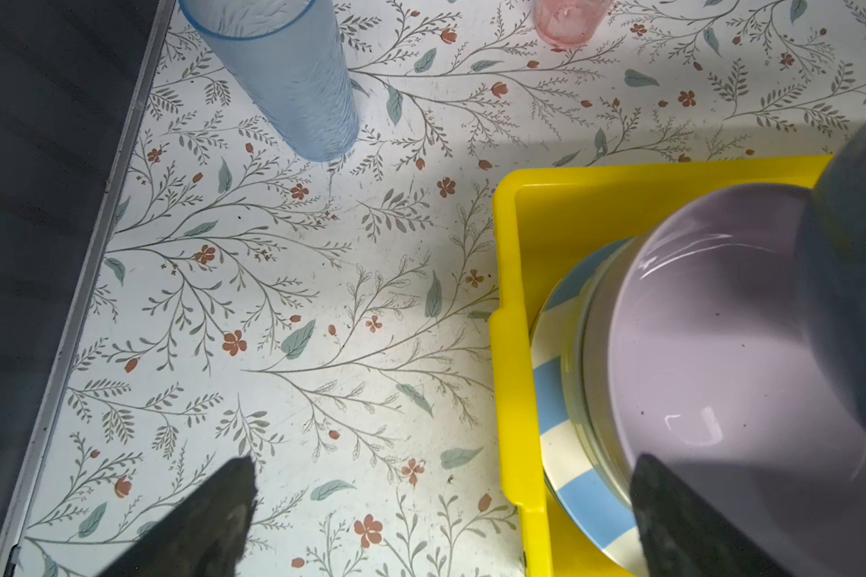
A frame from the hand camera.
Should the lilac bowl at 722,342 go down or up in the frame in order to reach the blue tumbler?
up
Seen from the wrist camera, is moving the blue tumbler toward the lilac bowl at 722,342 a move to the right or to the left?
right
